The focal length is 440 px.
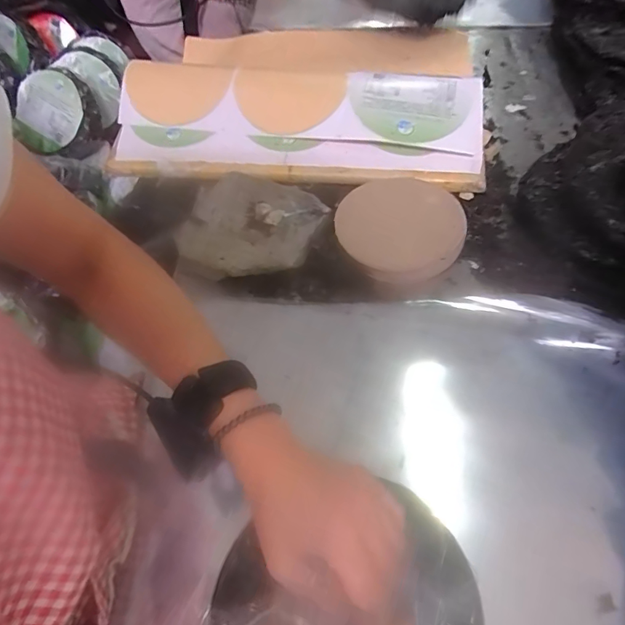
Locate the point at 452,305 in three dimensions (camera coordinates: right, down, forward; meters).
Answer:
(0.151, -0.008, 0.471)

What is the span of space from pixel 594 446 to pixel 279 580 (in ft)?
1.017

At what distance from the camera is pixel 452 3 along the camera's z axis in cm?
73.2

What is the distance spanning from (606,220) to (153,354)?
416 mm

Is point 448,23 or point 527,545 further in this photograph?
point 448,23

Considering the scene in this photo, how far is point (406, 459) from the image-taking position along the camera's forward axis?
0.395 m

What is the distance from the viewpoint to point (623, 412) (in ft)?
1.341

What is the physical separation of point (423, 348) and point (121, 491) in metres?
0.308

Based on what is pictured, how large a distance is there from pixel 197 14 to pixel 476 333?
84.6 cm

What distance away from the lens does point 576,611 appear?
32.3cm

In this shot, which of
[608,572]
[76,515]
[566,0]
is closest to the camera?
[76,515]

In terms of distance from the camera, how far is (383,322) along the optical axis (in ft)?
1.567

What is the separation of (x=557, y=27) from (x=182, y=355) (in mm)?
798

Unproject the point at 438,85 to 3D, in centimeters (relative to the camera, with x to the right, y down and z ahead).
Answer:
(16.8, -30.2, 59.0)

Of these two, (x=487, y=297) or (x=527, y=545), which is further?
(x=487, y=297)

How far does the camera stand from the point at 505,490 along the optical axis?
37.4 cm

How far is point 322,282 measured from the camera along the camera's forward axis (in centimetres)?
50.8

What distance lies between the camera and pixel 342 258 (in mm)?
507

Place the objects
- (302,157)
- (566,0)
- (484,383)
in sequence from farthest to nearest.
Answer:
(566,0) > (302,157) > (484,383)

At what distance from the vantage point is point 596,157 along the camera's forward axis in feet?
1.446

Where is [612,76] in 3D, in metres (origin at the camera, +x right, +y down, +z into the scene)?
(0.429, -0.337, 0.628)

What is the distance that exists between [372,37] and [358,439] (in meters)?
0.660

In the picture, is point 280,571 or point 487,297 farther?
point 487,297
